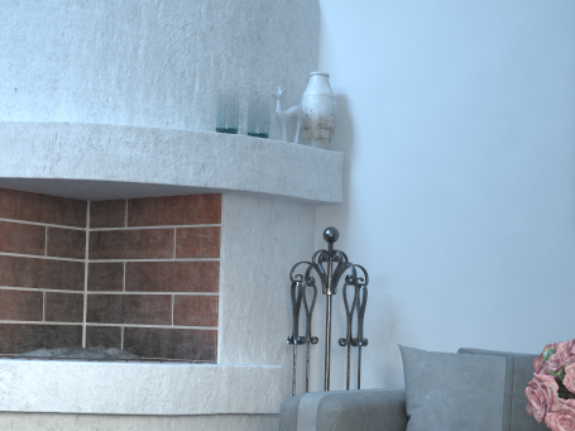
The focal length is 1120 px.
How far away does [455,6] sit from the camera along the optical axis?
15.7 ft

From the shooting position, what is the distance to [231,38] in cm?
481

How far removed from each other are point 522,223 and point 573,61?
2.14ft

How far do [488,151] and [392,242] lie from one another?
563 mm

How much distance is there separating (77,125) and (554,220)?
1.90 m

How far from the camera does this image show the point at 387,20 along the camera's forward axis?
16.3ft

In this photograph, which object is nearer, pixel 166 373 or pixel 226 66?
pixel 166 373

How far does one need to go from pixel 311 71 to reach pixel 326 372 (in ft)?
4.61

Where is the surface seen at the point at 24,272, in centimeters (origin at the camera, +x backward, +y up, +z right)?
(-478, -24, -114)

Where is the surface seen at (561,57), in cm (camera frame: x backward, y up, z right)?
(-450, 61, 107)

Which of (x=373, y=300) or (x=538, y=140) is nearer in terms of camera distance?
(x=538, y=140)

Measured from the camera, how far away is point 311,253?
5.05m

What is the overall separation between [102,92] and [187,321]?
3.34 ft

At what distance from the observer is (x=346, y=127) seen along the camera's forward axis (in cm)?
504

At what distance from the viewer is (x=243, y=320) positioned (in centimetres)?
472

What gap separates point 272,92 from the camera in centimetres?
483

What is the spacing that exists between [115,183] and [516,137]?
5.29ft

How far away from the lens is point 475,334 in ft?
15.1

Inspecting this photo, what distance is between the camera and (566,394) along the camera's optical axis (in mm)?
1776

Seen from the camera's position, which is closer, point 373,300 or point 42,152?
point 42,152

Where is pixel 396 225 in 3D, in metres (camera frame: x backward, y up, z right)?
(-4.85, -0.05, 0.46)
